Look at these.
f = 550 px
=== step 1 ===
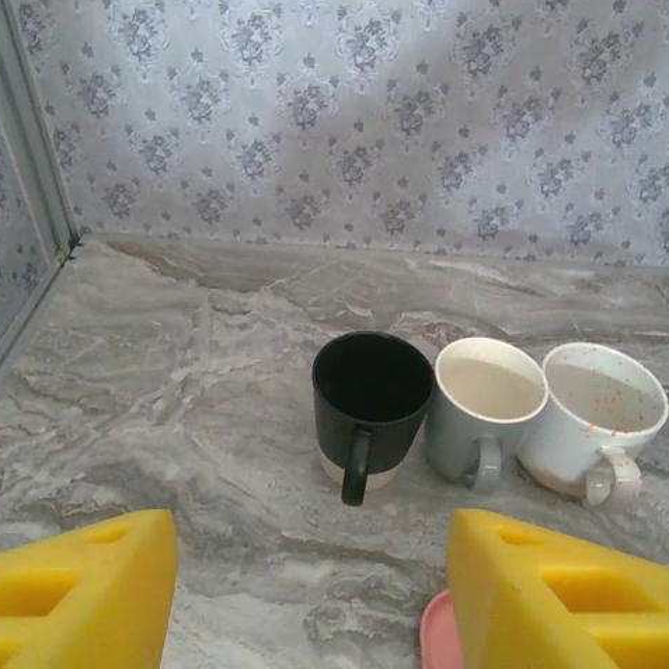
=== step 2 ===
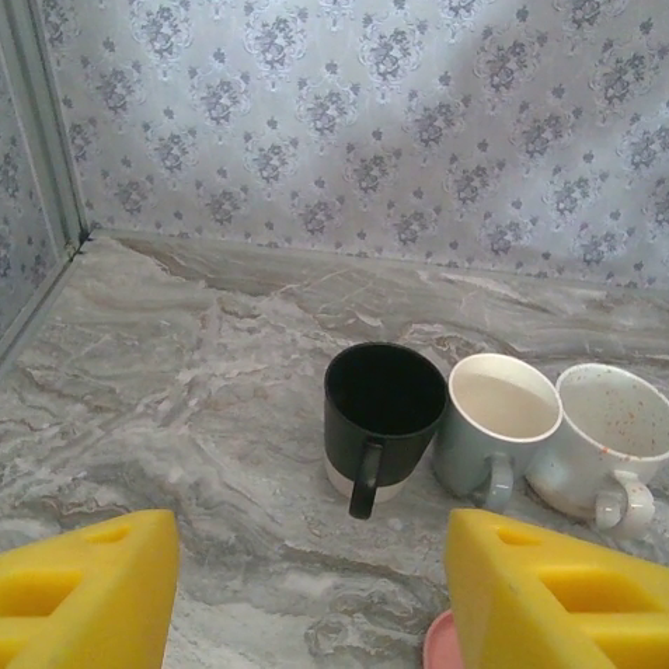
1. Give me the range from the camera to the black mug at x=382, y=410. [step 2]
approx. 43.4 centimetres
